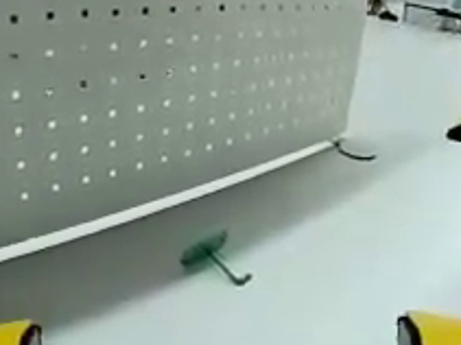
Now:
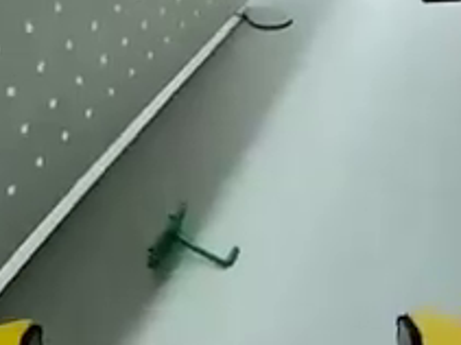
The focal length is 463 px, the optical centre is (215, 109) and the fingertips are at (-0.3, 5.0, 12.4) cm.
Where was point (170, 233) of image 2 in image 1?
[208, 248]
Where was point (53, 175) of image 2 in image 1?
[120, 188]
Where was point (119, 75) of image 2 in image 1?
[199, 143]
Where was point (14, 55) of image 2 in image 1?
[126, 90]
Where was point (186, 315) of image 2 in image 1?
[192, 301]
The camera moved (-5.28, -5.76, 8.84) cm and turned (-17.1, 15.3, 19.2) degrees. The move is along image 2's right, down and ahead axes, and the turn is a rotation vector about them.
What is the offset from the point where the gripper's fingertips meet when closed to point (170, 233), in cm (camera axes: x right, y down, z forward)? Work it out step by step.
In image 1: (208, 248)
Lens distortion: small
Corrected for the turn = (208, 248) rotated by (17.1, -15.3, -19.2) degrees = (109, 125)
Parallax in y = 125 - 233 = -108 px
Pixels from centre = 125 - 109 = 16 px
Depth = (focal length · move down - pixels from centre · move ahead) / parallax = (463 · (-5.76) - 16 · 8.84) / (-108) = (-2666.88 - 141.44) / (-108) = -2808.32 / (-108) = 26.0 cm
Right of the camera ≈ -2.6 cm
Down from the camera ≈ 7.2 cm
From the fingertips = (right, down, depth) - fingertips = (-2.6, 7.2, 26.0) - (-0.3, 5.0, 12.4) = (-2.3, 2.2, 13.6) cm
Between the fingers? no
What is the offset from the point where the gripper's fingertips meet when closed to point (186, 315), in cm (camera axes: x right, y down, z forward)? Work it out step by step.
In image 1: (192, 301)
Lens distortion: large, but it has little effect on this depth
Corrected for the turn = (192, 301) rotated by (17.1, -15.3, -19.2) degrees = (112, 175)
Parallax in y = 175 - 315 = -140 px
Pixels from centre = 175 - 109 = 66 px
Depth = (focal length · move down - pixels from centre · move ahead) / parallax = (463 · (-5.76) - 66 · 8.84) / (-140) = (-2666.88 - 583.44) / (-140) = -3250.32 / (-140) = 23.2 cm
Right of the camera ≈ -1.6 cm
Down from the camera ≈ 11.1 cm
From the fingertips = (right, down, depth) - fingertips = (-1.6, 11.1, 23.2) - (-0.3, 5.0, 12.4) = (-1.3, 6.1, 10.8) cm
Between the fingers? no
